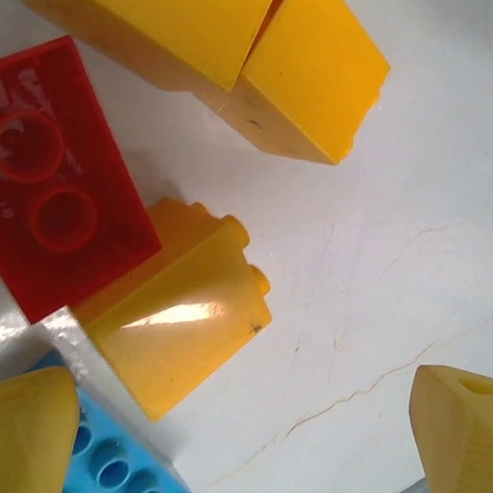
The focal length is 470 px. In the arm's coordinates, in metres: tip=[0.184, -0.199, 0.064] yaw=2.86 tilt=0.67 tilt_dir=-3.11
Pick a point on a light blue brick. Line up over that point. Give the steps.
Light blue brick: pixel (110, 467)
Where the gripper would land: (196, 353)
Error right in the image ~ -0.019 m
Error up in the image ~ -0.032 m
Image right, in the arm's axes = (cos(yaw), sin(yaw)) = (cos(2.86), sin(2.86)) = (-0.961, 0.278)
Image up, in the arm's axes = (-sin(yaw), cos(yaw)) = (-0.278, -0.961)
Move = error right * image right + error up * image up = -0.019 * (-0.961, 0.278) + (-0.032) * (-0.278, -0.961) = (0.027, 0.025) m
Goal = tip + move = (0.184, -0.199) + (0.027, 0.025) = (0.211, -0.174) m
Length of the move = sqrt(0.027**2 + 0.025**2) = 0.037 m
Lined up already (within 0.02 m)? 0.037 >= 0.02, so no
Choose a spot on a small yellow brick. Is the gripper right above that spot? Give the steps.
Small yellow brick: pixel (181, 319)
Where the gripper would land: (196, 353)
Error right in the image ~ -0.003 m
Error up in the image ~ 0.010 m
Image right, in the arm's axes = (cos(yaw), sin(yaw)) = (cos(2.86), sin(2.86)) = (-0.961, 0.278)
Image up, in the arm's axes = (-sin(yaw), cos(yaw)) = (-0.278, -0.961)
Move = error right * image right + error up * image up = -0.003 * (-0.961, 0.278) + 0.010 * (-0.278, -0.961) = (0.000, -0.010) m
Goal = tip + move = (0.184, -0.199) + (0.000, -0.010) = (0.184, -0.209) m
Length of the move = sqrt(0.000**2 + (-0.010)**2) = 0.010 m
Lined up (within 0.02 m)? 0.010 < 0.02, so yes
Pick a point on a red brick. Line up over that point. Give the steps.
Red brick: pixel (21, 177)
Where the gripper would land: (196, 353)
Error right in the image ~ -0.030 m
Error up in the image ~ 0.043 m
Image right, in the arm's axes = (cos(yaw), sin(yaw)) = (cos(2.86), sin(2.86)) = (-0.961, 0.278)
Image up, in the arm's axes = (-sin(yaw), cos(yaw)) = (-0.278, -0.961)
Move = error right * image right + error up * image up = -0.030 * (-0.961, 0.278) + 0.043 * (-0.278, -0.961) = (0.017, -0.050) m
Goal = tip + move = (0.184, -0.199) + (0.017, -0.050) = (0.201, -0.249) m
Length of the move = sqrt(0.017**2 + (-0.050)**2) = 0.053 m
Lined up already (within 0.02 m)? 0.053 >= 0.02, so no
